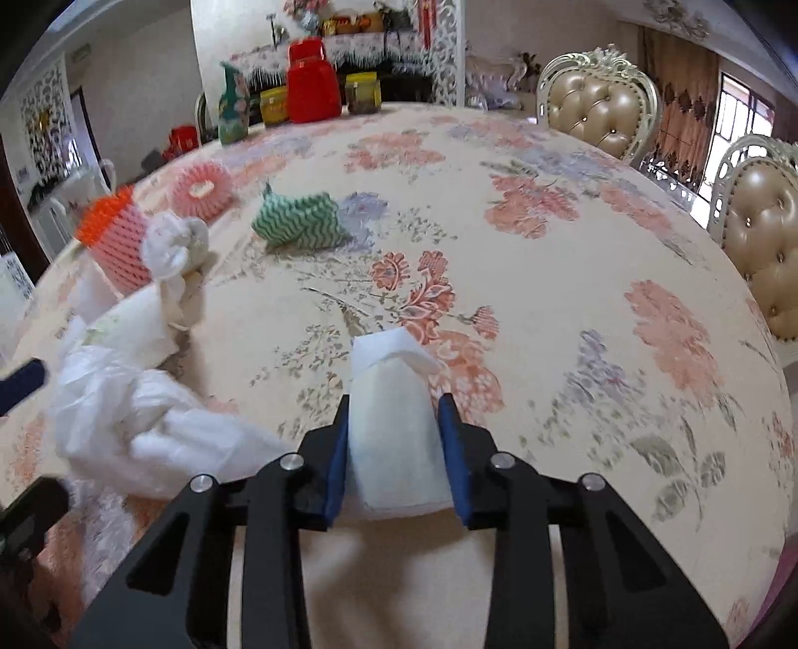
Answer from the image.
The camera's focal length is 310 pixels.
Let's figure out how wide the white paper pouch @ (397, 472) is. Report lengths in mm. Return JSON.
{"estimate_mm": 30}
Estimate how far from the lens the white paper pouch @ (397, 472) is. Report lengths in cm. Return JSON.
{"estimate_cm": 9}
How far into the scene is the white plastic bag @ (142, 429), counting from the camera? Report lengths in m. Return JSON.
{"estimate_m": 0.09}
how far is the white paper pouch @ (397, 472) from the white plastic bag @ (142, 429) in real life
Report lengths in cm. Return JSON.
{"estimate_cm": 10}
